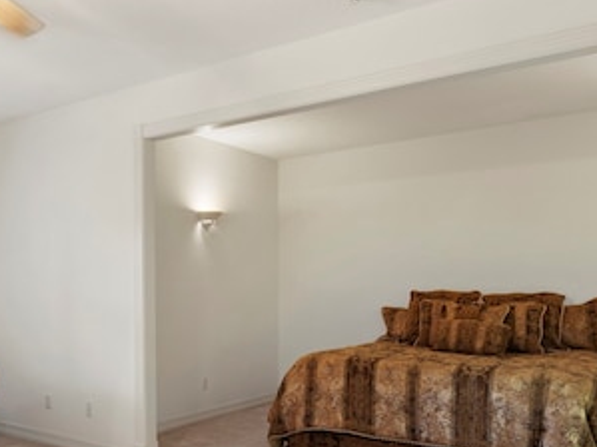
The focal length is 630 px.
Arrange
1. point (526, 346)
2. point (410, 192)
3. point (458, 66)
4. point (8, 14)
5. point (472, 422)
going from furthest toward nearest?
point (410, 192)
point (526, 346)
point (472, 422)
point (458, 66)
point (8, 14)

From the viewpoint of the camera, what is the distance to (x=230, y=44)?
3.74 metres

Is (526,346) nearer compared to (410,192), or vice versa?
(526,346)

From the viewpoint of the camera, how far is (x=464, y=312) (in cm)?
571

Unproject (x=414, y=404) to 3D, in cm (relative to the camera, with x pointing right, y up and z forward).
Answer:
(72, -118, 421)

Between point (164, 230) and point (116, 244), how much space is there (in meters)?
1.08

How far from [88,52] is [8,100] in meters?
1.18

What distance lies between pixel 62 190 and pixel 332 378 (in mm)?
2472

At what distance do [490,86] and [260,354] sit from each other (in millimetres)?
3351

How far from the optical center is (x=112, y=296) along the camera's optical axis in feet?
14.3

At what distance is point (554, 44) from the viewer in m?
3.15

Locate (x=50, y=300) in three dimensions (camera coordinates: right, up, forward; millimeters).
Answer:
(-1958, -599, 4666)

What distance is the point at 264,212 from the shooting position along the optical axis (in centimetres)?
693

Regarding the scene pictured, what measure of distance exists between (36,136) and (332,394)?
3053mm

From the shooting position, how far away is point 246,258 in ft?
21.5

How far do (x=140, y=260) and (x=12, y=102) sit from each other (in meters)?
1.60

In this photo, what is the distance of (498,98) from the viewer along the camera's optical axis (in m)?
5.36

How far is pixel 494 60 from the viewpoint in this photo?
3.25 metres

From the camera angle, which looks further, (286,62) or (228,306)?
(228,306)

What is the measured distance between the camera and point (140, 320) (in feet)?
13.7

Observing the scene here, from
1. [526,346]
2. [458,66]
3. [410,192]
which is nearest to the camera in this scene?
[458,66]

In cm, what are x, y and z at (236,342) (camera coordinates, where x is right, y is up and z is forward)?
(-64, -121, 629)

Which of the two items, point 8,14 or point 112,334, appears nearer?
point 8,14
